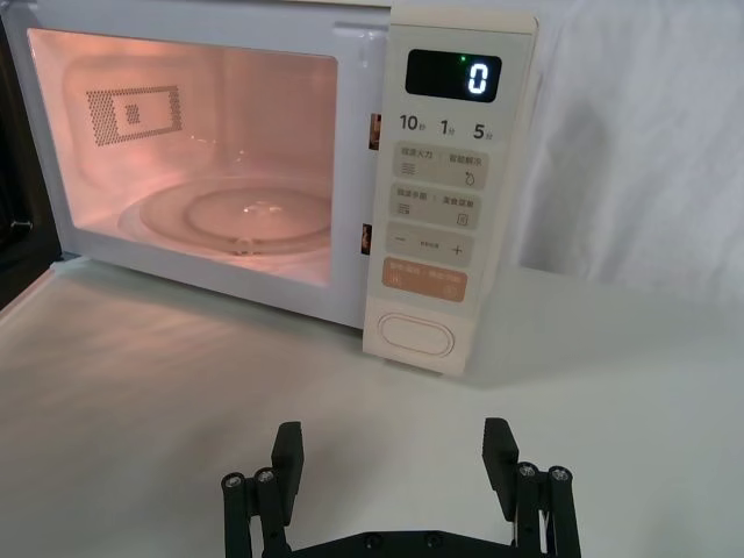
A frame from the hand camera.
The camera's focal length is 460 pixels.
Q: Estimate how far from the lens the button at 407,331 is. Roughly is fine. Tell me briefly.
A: 34 cm from the camera.
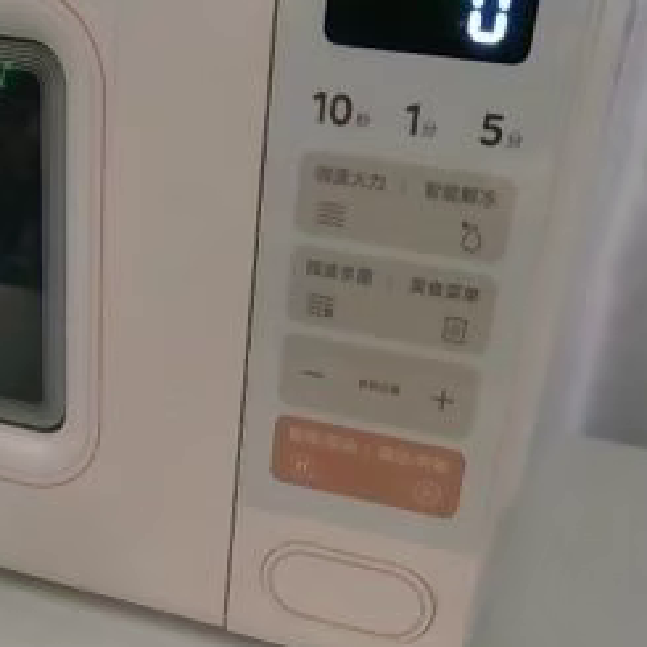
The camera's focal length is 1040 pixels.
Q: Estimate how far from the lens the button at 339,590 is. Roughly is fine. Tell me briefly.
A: 34 cm from the camera.
